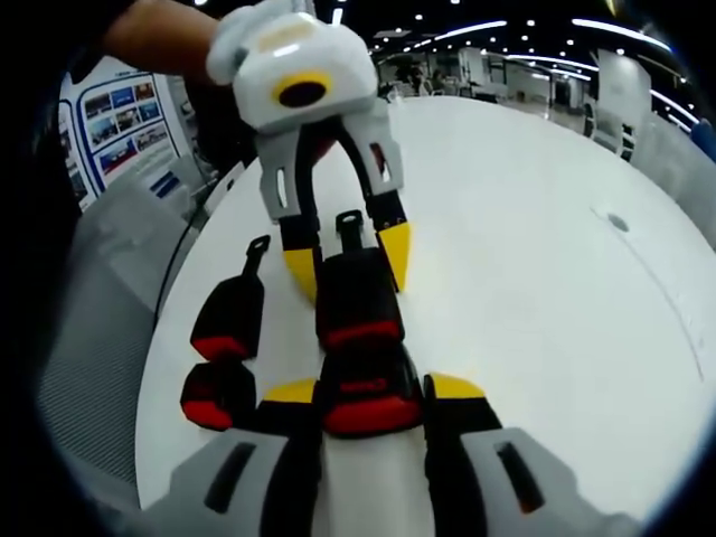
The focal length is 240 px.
distance camera to the spot at pixel <505, 102> ... 3.441 m
depth at the spot at pixel <510, 172> ... 0.280 m
range the spot at pixel <505, 102> to the spot at pixel <252, 224> ... 5.805 m
line length the spot at pixel <436, 308> to the spot at pixel <173, 292> ... 0.305 m
sensor-to-spot at pixel <252, 224> distance ... 0.293 m
Euclidean the spot at pixel <520, 313>–the spot at pixel <461, 144> ... 0.381 m
